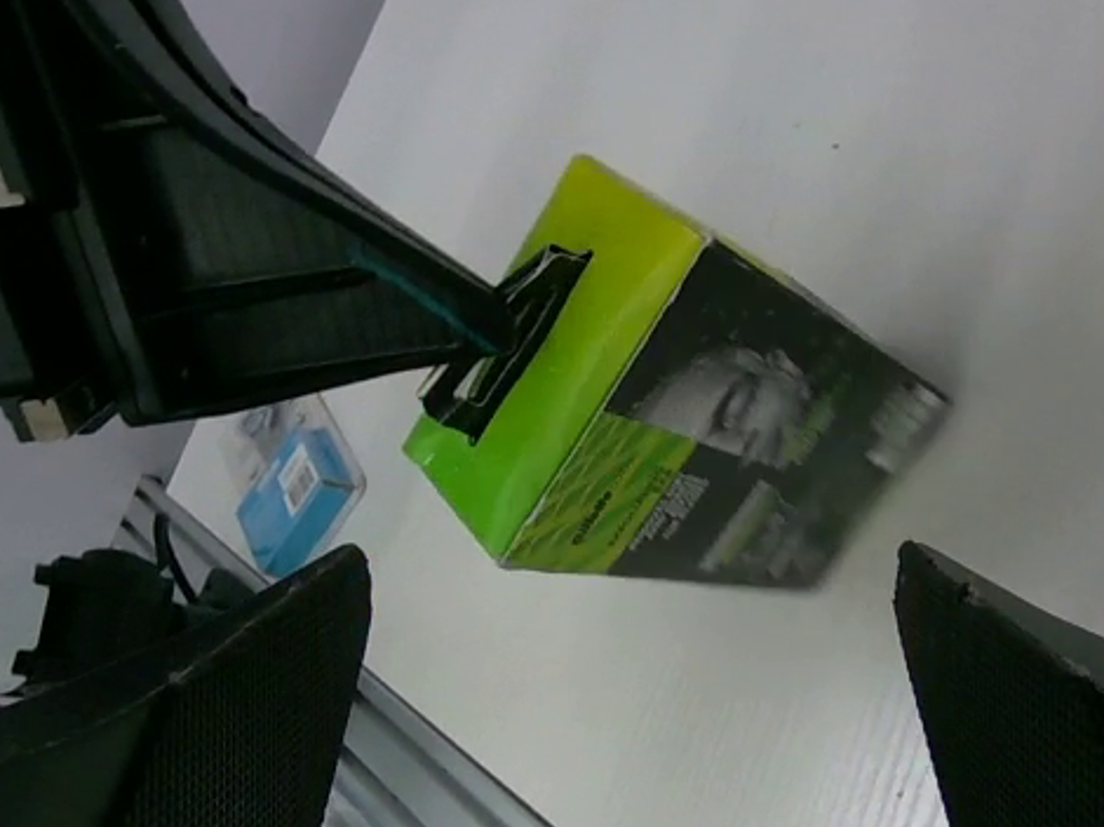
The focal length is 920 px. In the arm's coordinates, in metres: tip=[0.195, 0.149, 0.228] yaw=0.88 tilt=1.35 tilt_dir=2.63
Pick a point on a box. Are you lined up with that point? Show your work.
Box: at (703, 426)
Spot straight below the gripper: (1034, 710)
Error right in the picture ≈ -0.035 m
Error up in the picture ≈ 0.064 m
Picture right, in the arm's axes = (cos(yaw), sin(yaw)) = (cos(0.88), sin(0.88)) = (0.637, 0.771)
Picture up, in the arm's axes = (-sin(yaw), cos(yaw)) = (-0.771, 0.637)
Move = error right · picture right + error up · picture up = -0.035 · (0.637, 0.771) + 0.064 · (-0.771, 0.637) = (-0.072, 0.014) m
Target = tip + move = (0.195, 0.149) + (-0.072, 0.014) = (0.123, 0.163) m
Length of the move = √((-0.072)² + 0.014²) = 0.073 m
Lined up (within 0.02 m)? 0.073 ≥ 0.02, so no
